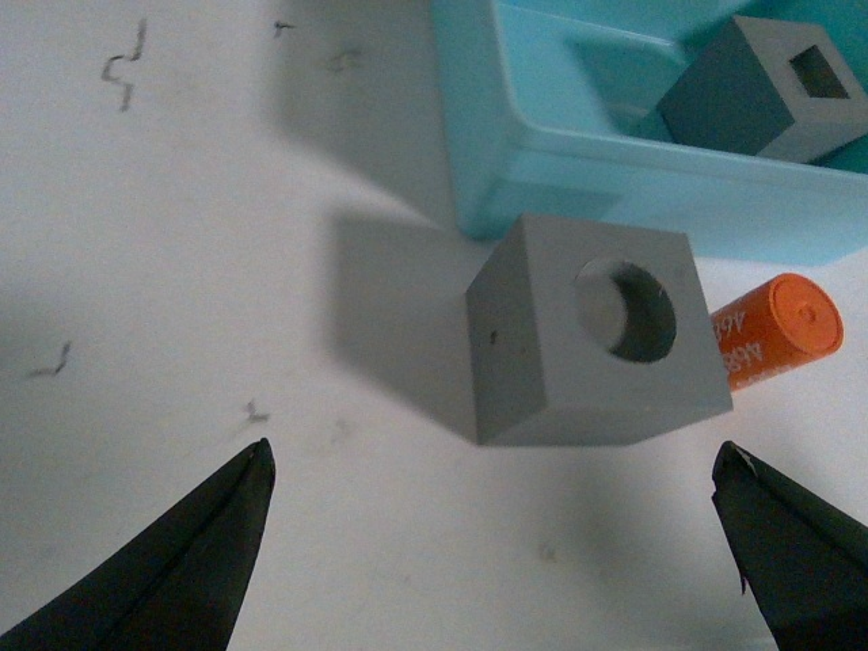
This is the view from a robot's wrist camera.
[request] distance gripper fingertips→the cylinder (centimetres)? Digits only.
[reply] 22.9
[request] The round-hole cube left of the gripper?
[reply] No.
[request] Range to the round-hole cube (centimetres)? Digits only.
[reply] 23.0
